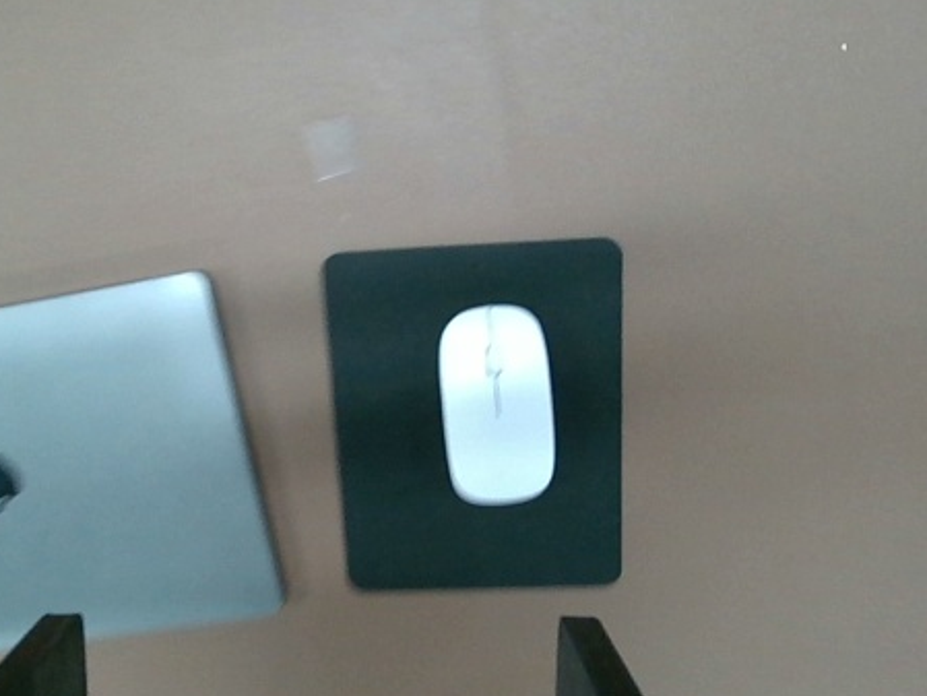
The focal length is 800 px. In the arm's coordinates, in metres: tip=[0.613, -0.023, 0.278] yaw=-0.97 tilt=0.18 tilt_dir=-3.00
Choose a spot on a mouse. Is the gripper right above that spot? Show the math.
Mouse: pixel (496, 405)
Spot straight below the gripper: (397, 315)
Gap right in the image ≈ 0.055 m
Gap up in the image ≈ -0.052 m
Image right, in the arm's axes = (cos(yaw), sin(yaw)) = (cos(-0.97), sin(-0.97)) = (0.565, -0.825)
Image up, in the arm's axes = (-sin(yaw), cos(yaw)) = (0.825, 0.565)
Move = gap right · image right + gap up · image up = 0.055 · (0.565, -0.825) + (-0.052) · (0.825, 0.565) = (-0.012, -0.075) m
Target = tip + move = (0.613, -0.023) + (-0.012, -0.075) = (0.601, -0.098) m
Distance to move = √((-0.012)² + (-0.075)²) = 0.076 m
Lined up (within 0.02 m)? 0.076 ≥ 0.02, so no
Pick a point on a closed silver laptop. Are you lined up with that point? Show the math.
Closed silver laptop: pixel (7, 459)
Spot straight below the gripper: (397, 315)
Gap right in the image ≈ -0.230 m
Gap up in the image ≈ -0.082 m
Image right, in the arm's axes = (cos(yaw), sin(yaw)) = (cos(-0.97), sin(-0.97)) = (0.565, -0.825)
Image up, in the arm's axes = (-sin(yaw), cos(yaw)) = (0.825, 0.565)
Move = gap right · image right + gap up · image up = -0.230 · (0.565, -0.825) + (-0.082) · (0.825, 0.565) = (-0.198, 0.143) m
Target = tip + move = (0.613, -0.023) + (-0.198, 0.143) = (0.415, 0.120) m
Distance to move = √((-0.198)² + 0.143²) = 0.244 m
Lined up (within 0.02 m)? 0.244 ≥ 0.02, so no
